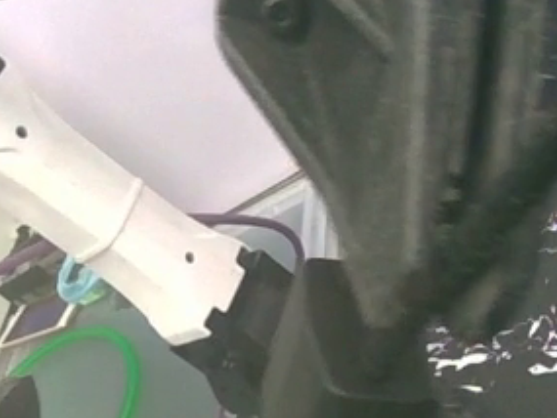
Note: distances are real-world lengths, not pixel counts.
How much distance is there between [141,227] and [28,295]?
2.235 ft

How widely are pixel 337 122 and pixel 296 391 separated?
0.141 ft

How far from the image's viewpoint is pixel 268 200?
877 millimetres

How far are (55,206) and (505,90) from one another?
39.2 cm

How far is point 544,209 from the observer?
102 millimetres

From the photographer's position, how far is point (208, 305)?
19.78 inches

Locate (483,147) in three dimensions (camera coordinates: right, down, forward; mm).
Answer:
(25, -7, 104)

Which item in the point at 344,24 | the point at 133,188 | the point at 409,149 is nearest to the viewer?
the point at 409,149

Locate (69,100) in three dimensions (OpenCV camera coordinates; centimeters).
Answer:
(-20.3, -10.4, 82.3)

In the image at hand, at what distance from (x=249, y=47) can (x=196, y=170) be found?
730 mm

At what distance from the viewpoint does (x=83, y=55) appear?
789 millimetres

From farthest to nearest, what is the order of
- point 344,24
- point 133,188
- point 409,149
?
point 133,188, point 344,24, point 409,149

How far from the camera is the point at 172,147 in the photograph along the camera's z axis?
859 mm

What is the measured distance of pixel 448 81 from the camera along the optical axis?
10.4cm

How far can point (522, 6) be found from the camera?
4.23 inches

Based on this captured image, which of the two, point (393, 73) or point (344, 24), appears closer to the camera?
point (393, 73)

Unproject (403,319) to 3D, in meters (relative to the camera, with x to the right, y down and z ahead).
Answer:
(0.015, 0.014, 0.104)

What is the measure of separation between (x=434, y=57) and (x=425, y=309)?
0.030 m

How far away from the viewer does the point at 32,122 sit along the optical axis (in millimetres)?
467

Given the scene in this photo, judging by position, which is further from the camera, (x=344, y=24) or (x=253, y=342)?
(x=253, y=342)

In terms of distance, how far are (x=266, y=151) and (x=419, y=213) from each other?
2.494 feet

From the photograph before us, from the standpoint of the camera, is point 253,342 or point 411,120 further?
point 253,342

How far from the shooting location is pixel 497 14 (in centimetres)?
10.9
